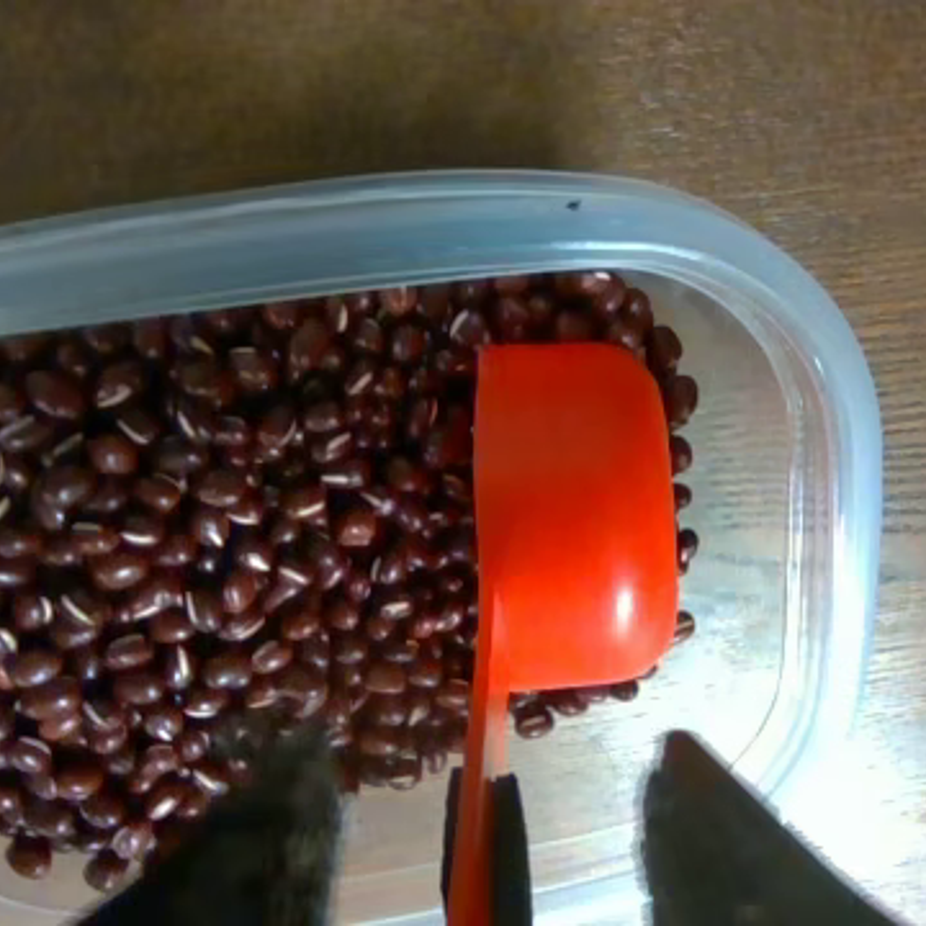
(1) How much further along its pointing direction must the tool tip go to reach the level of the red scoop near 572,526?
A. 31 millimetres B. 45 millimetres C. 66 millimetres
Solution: A
